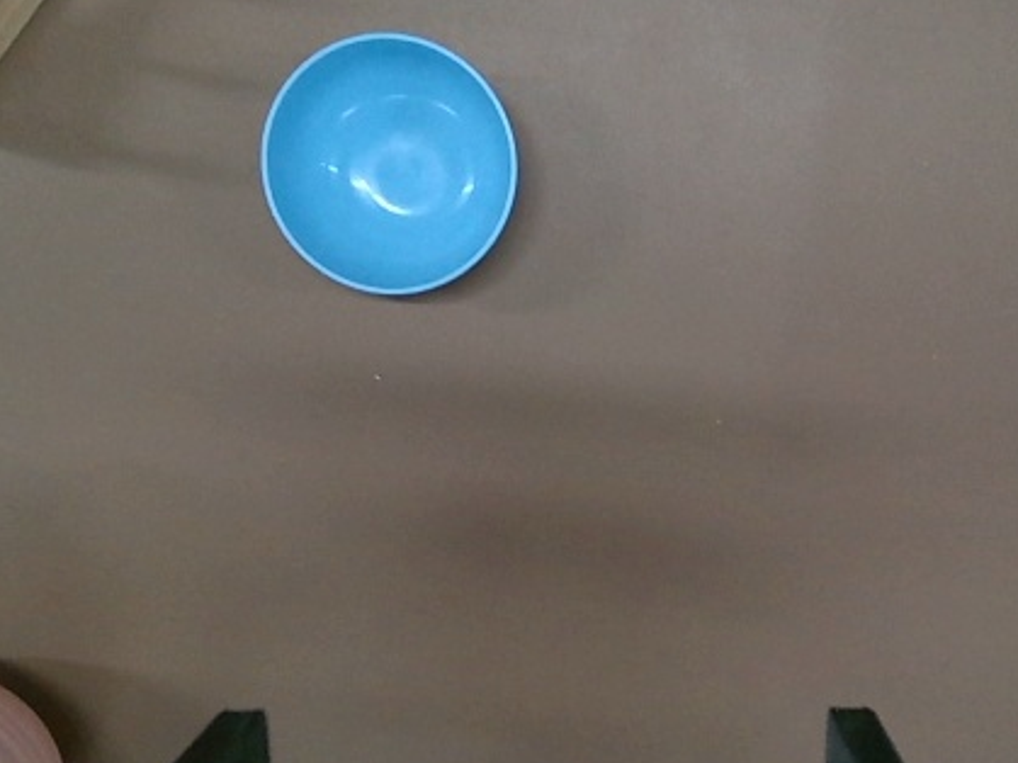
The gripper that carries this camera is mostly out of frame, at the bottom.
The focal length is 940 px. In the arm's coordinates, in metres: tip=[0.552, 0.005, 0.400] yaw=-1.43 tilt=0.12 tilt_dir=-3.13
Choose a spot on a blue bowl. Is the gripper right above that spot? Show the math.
Blue bowl: at (389, 144)
Where the gripper would land: (603, 336)
Offset right in the image ~ -0.117 m
Offset up in the image ~ 0.114 m
Image right, in the arm's axes = (cos(yaw), sin(yaw)) = (cos(-1.43), sin(-1.43)) = (0.140, -0.990)
Image up, in the arm's axes = (-sin(yaw), cos(yaw)) = (0.990, 0.140)
Move = offset right * image right + offset up * image up = -0.117 * (0.140, -0.990) + 0.114 * (0.990, 0.140) = (0.096, 0.132) m
Goal = tip + move = (0.552, 0.005) + (0.096, 0.132) = (0.648, 0.137) m
Distance to move = sqrt(0.096**2 + 0.132**2) = 0.163 m
Lined up (within 0.02 m)? 0.163 >= 0.02, so no
